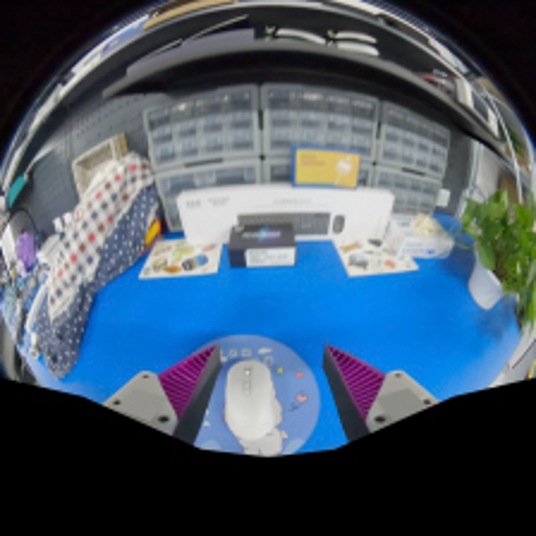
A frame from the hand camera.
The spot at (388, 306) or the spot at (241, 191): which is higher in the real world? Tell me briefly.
The spot at (241, 191) is higher.
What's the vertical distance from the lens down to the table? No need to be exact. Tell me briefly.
It's 31 centimeters up.
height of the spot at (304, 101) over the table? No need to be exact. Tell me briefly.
It's 34 centimeters up.
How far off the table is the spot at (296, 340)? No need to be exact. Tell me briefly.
It's 0 centimeters up.
